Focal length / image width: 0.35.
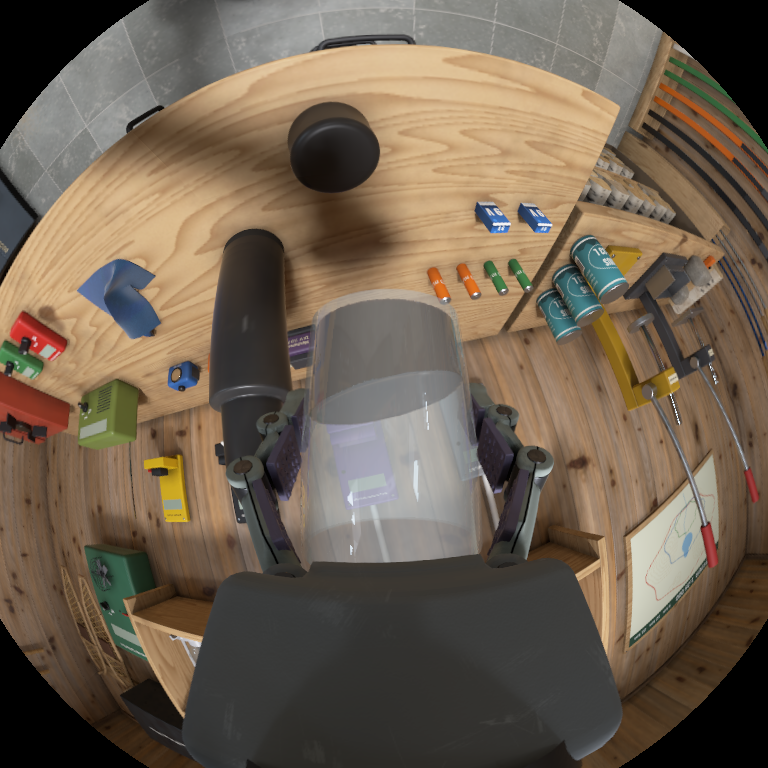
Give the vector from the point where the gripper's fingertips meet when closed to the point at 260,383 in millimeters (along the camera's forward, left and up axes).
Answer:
(48, 94, 16)

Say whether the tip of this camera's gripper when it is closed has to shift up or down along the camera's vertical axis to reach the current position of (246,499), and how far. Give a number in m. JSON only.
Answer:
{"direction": "down", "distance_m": 0.025}

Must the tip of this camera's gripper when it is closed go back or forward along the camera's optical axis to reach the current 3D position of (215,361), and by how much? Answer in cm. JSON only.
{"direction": "forward", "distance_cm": 5.0}

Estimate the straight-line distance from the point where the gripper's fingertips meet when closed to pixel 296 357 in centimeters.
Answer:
34.5

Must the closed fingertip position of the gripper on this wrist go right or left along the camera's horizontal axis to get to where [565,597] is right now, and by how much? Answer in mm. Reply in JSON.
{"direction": "right", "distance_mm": 32}

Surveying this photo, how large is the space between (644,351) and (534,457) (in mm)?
1072

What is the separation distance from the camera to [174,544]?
1.691 ft

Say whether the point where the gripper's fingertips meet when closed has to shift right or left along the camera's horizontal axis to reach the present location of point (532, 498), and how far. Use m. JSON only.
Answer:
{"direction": "right", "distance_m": 0.048}

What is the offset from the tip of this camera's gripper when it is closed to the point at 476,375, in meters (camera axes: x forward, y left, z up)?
(0.512, -0.229, 0.037)

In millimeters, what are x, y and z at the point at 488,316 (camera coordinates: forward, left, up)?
(575, -238, 154)

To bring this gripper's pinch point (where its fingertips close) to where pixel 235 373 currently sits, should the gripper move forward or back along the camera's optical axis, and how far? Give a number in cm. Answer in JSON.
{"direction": "forward", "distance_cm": 4.3}

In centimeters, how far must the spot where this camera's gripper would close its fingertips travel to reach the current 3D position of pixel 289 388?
11.0

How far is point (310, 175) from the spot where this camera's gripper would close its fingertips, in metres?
0.182

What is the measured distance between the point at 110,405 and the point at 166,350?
20.7cm

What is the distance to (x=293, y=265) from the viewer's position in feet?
1.045

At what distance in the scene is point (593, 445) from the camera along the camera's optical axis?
1.882ft

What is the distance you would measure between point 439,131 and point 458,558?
31.6 cm

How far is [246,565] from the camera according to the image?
1.670ft

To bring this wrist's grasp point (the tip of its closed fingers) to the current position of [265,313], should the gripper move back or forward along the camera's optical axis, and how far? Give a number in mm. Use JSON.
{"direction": "forward", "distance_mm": 74}

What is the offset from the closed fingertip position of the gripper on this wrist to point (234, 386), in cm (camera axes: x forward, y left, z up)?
(4.0, 11.2, 1.4)
